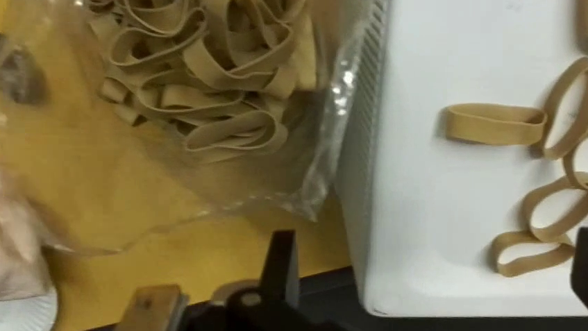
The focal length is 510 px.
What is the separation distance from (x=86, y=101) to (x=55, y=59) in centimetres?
3.8

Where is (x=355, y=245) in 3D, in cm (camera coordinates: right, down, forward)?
(4.3, 5.7, 35.4)

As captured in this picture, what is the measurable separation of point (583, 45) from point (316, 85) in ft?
0.461

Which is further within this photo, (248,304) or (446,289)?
(446,289)

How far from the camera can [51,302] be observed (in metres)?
0.548

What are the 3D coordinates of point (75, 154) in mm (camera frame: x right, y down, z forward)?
(-189, -9, 468)

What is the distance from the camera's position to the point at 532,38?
251 mm

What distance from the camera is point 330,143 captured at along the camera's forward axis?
0.195 m

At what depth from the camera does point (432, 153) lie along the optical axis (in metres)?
0.282

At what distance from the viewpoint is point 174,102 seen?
0.270 metres

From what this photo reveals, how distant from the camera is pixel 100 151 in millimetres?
466

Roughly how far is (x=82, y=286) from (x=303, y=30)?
0.408m

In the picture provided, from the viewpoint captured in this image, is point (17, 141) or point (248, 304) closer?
point (248, 304)

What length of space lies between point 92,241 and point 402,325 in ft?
1.081

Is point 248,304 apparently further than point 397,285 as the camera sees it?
No

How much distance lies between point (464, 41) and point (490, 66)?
0.021 metres

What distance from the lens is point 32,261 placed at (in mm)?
460

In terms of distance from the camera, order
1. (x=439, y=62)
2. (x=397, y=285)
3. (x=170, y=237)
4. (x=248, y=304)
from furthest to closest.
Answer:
(x=170, y=237), (x=397, y=285), (x=439, y=62), (x=248, y=304)

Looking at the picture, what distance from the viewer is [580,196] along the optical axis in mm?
295

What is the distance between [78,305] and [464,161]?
45.4cm

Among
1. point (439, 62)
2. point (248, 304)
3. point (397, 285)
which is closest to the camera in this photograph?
point (248, 304)

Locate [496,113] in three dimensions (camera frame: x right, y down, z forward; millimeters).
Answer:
(110, -28, 268)

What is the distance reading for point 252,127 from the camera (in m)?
0.277
